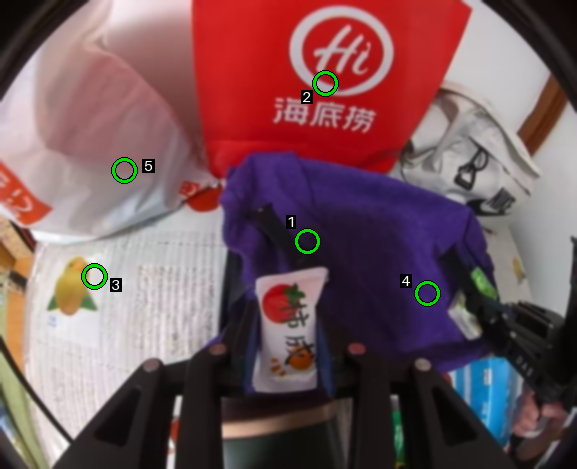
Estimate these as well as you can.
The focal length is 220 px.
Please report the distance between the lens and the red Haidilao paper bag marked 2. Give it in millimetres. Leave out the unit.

140

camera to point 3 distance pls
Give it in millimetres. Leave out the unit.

161

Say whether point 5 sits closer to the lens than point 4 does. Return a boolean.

True

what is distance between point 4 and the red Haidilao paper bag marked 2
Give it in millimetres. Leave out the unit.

229

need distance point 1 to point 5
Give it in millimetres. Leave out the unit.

170

